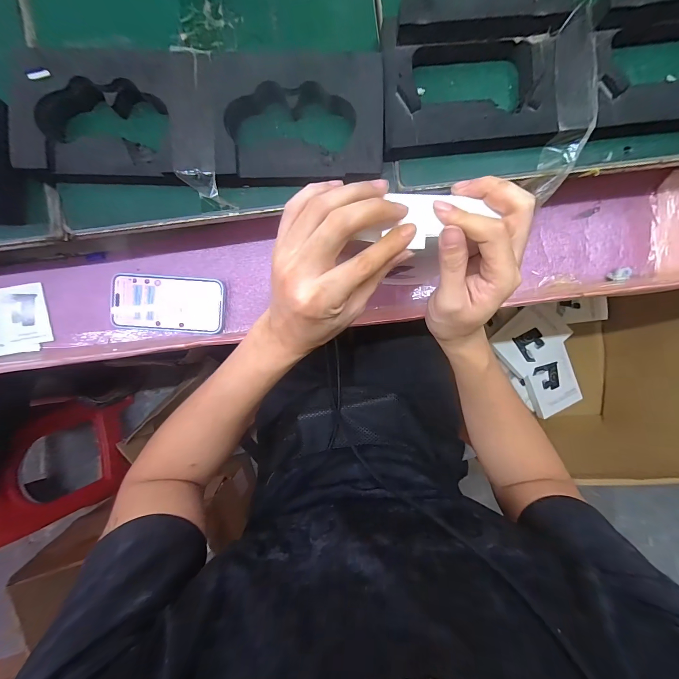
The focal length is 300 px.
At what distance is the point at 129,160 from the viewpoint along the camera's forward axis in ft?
1.091

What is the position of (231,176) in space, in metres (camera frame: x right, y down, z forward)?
(-0.117, -0.177, 0.330)

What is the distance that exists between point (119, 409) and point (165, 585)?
1001 millimetres

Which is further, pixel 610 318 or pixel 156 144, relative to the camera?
pixel 610 318

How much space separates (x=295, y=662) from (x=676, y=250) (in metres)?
0.663

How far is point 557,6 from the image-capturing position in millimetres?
299

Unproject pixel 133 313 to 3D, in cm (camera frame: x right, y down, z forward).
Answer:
(-30.0, -3.8, 44.3)

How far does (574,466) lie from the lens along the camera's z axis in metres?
1.147

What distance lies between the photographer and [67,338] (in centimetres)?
45.0

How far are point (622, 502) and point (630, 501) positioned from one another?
0.026 m

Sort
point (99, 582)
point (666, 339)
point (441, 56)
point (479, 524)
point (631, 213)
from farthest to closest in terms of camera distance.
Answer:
point (666, 339), point (631, 213), point (441, 56), point (479, 524), point (99, 582)

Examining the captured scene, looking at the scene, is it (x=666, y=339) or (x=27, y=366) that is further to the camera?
(x=666, y=339)

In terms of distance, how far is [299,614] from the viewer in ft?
0.607

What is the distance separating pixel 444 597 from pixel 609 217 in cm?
53.9

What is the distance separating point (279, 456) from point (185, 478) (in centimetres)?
14.2

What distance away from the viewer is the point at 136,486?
301 millimetres

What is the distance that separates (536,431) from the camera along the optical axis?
354mm

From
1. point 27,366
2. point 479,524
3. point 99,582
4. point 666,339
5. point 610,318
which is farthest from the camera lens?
point 610,318

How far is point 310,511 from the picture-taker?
298mm

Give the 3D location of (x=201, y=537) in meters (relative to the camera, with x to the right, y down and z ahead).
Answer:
(-0.123, 0.176, 0.270)

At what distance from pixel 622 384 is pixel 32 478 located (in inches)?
80.02

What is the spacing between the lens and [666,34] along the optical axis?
34.0 cm

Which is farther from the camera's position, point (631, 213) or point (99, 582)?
point (631, 213)
